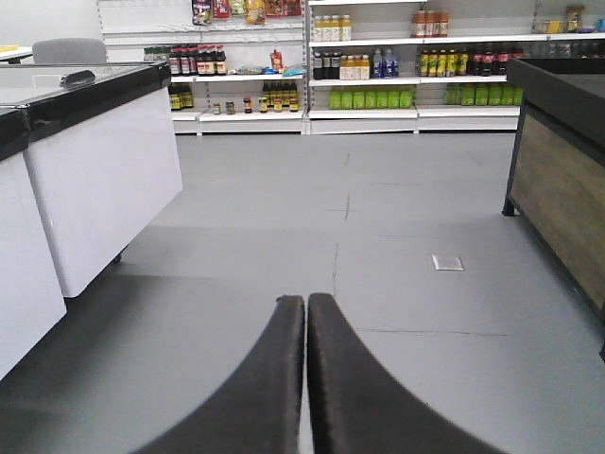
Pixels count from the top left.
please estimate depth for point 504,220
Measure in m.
approx. 2.32 meters
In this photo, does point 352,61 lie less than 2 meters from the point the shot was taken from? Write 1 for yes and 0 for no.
0
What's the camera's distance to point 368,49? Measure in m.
approx. 3.94 meters
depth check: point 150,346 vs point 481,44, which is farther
point 481,44
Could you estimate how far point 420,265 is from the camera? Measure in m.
approx. 1.97 meters
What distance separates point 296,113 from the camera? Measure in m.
approx. 3.97 meters
